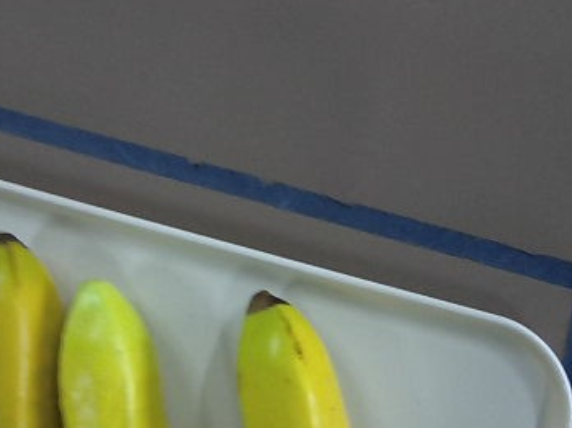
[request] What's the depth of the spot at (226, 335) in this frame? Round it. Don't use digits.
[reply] thirty-one centimetres
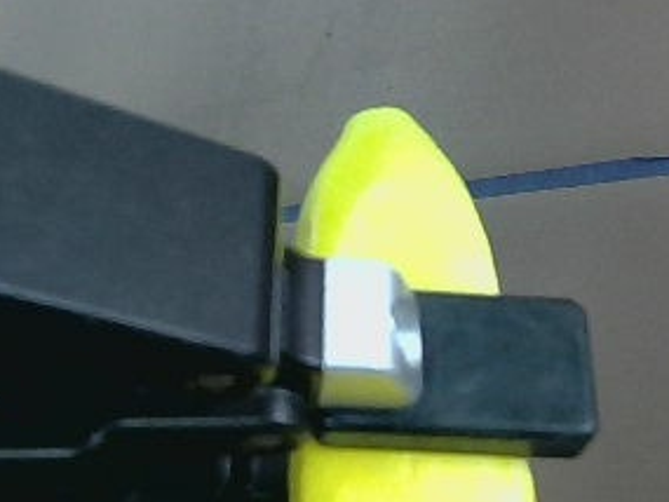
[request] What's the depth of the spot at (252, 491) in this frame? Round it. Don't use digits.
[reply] sixteen centimetres
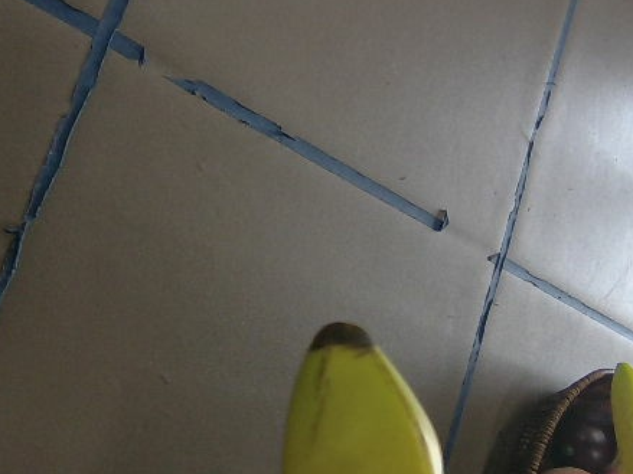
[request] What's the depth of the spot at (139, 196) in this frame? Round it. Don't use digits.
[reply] thirty-seven centimetres
